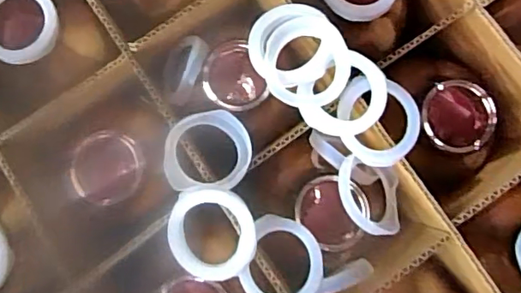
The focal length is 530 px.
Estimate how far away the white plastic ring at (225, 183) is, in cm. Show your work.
Edges: (164, 150), (252, 150)
Real size ≈ 6.0 cm
Size in the image = 252 − 164 = 88 px
Depth = focal length × real size ÷ size in the image = 530 × 6.0 ÷ 88 = 36.1 cm
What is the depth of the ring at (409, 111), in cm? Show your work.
Edges: (387, 79), (387, 167)
Real size ≈ 6.0 cm
Size in the image = 167 − 79 = 88 px
Depth = focal length × real size ÷ size in the image = 530 × 6.0 ÷ 88 = 36.1 cm
